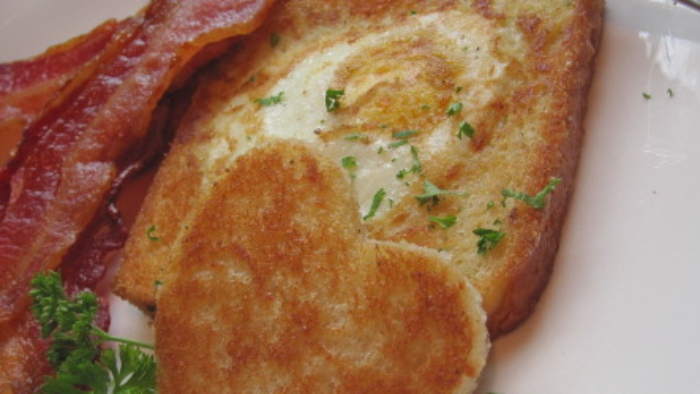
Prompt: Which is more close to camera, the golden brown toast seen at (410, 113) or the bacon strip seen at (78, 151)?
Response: the golden brown toast

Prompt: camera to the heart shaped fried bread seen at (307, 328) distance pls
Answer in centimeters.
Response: 24.5 cm

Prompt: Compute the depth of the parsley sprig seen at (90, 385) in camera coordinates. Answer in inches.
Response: 10.2 in

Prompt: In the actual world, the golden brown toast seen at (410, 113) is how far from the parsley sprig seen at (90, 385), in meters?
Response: 0.093 m

